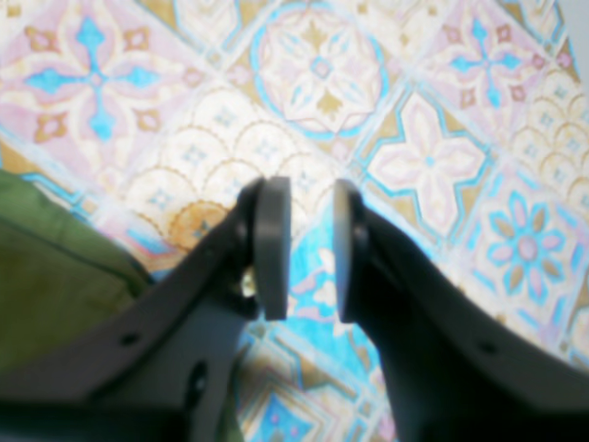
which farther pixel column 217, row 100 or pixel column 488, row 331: pixel column 217, row 100
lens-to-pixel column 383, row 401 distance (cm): 18.4
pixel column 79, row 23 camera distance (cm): 17.6
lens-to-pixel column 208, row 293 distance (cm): 7.5
